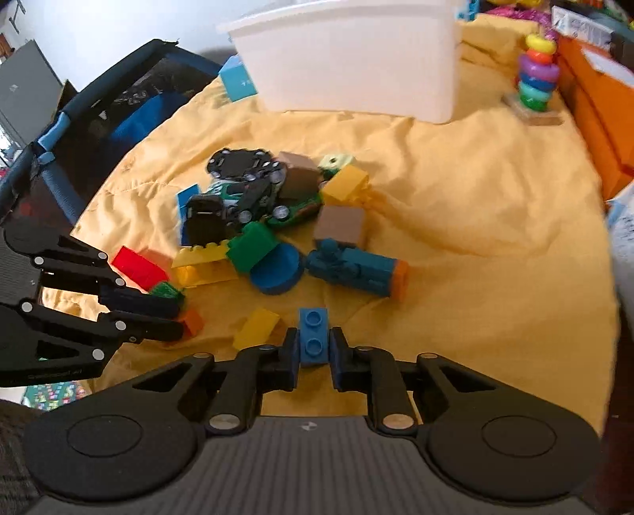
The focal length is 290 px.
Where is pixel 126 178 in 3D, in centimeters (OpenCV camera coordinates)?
(-27.5, -13.0, 35.7)

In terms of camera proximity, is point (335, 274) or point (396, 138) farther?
point (396, 138)

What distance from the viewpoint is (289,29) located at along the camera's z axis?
0.218m

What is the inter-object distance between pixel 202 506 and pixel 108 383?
0.723 ft

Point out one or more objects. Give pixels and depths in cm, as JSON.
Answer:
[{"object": "teal toy", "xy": [356, 269], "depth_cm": 16.6}, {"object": "blue brick", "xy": [313, 335], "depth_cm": 13.8}, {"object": "white bin", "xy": [349, 59], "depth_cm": 23.2}]

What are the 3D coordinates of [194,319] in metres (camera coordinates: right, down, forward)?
(-0.085, 0.037, 0.195)

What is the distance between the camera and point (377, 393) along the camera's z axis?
0.069 metres

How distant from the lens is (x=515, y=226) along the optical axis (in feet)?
0.557

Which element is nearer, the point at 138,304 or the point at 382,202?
the point at 138,304

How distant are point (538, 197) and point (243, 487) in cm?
24.8

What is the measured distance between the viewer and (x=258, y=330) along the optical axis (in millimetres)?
173

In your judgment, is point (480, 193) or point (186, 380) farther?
point (480, 193)

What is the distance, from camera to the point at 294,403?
0.499 ft

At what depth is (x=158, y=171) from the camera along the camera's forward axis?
0.333 meters

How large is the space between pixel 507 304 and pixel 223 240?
0.200 meters

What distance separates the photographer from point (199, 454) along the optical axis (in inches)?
1.72

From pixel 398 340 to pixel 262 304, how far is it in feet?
0.302

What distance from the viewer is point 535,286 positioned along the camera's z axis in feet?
0.471
